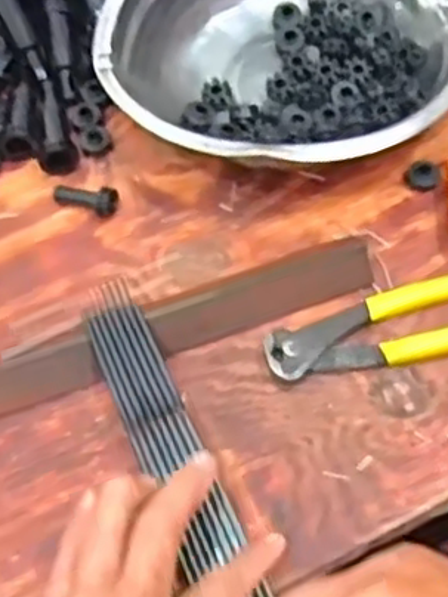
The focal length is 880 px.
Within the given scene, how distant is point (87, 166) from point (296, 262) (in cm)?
14.5

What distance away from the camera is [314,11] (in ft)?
1.87

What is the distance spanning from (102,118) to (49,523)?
0.25m

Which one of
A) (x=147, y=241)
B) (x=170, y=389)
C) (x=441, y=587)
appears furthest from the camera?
(x=147, y=241)

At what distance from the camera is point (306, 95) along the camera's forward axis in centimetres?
54.9

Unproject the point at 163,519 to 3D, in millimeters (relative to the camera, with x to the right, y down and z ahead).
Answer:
(-26, 97, 395)

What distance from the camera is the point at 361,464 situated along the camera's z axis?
452mm

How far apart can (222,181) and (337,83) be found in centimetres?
9.8

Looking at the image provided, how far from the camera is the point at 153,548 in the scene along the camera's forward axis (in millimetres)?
388

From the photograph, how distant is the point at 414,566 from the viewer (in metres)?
0.32

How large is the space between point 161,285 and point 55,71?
168 mm

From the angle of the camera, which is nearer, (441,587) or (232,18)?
(441,587)

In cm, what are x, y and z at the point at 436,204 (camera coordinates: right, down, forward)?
(12.6, -5.6, 51.6)

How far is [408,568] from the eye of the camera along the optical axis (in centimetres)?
31.7

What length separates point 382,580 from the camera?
308mm

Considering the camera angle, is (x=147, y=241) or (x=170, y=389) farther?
(x=147, y=241)

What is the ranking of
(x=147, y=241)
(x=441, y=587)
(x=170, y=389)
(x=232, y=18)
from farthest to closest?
(x=232, y=18) > (x=147, y=241) > (x=170, y=389) > (x=441, y=587)

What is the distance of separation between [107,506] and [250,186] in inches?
8.56

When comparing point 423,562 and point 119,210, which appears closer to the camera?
point 423,562

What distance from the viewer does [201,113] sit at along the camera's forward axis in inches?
21.42

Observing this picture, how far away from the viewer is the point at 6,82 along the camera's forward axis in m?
0.57

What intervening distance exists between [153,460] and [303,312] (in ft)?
0.39

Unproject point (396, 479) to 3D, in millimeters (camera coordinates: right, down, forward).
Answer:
(88, 91, 448)
